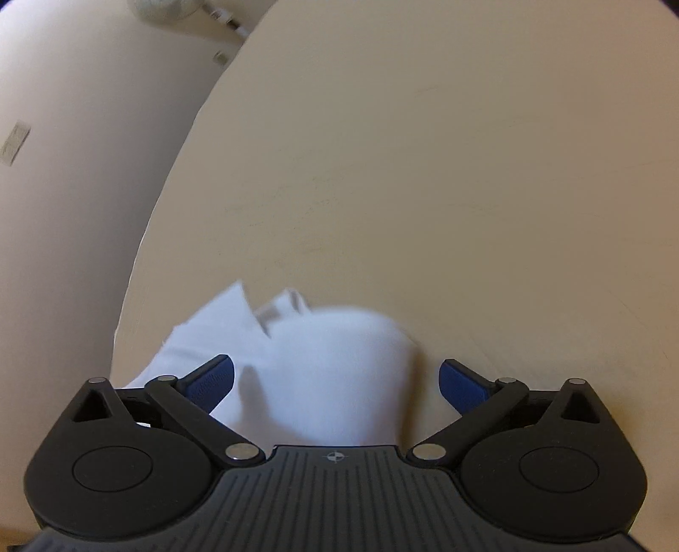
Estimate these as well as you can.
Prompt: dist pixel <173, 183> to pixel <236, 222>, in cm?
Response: 29.4 centimeters.

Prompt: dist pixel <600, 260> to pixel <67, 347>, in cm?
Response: 149.6 centimeters.

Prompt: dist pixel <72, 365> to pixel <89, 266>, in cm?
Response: 42.0 centimeters.

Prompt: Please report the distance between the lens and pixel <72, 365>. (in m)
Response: 0.965 meters.

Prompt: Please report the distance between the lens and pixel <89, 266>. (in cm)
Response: 102.9 centimeters.

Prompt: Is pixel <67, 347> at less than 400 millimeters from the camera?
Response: Nope.

